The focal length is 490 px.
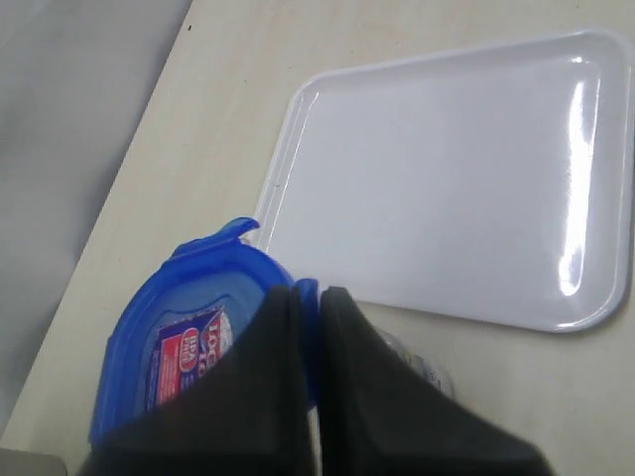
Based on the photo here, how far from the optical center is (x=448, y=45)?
1.223 ft

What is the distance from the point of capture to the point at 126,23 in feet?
1.92

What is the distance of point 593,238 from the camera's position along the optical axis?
0.26 meters

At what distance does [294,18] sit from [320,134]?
16.3 cm

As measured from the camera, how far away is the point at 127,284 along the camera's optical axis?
1.597ft

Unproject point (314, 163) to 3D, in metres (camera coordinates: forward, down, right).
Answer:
(0.402, -0.043, -0.001)

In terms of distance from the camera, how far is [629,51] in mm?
288

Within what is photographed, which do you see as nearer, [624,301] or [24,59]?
[624,301]

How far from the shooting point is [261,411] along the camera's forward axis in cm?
6.5

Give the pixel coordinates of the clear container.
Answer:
(424, 371)

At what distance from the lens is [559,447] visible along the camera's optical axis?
23.8cm

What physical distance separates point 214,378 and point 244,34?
0.52 meters

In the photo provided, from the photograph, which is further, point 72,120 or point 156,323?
point 72,120

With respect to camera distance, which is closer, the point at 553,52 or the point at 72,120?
the point at 553,52

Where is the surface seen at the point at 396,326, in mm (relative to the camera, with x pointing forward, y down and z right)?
(308, 70, 51)

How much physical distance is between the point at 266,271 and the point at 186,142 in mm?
404

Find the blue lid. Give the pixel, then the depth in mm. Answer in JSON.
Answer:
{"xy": [179, 336], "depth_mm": 164}

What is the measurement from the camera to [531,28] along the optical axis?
0.34 metres

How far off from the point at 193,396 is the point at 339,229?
294 mm

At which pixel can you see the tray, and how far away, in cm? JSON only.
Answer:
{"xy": [446, 178], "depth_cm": 32.7}
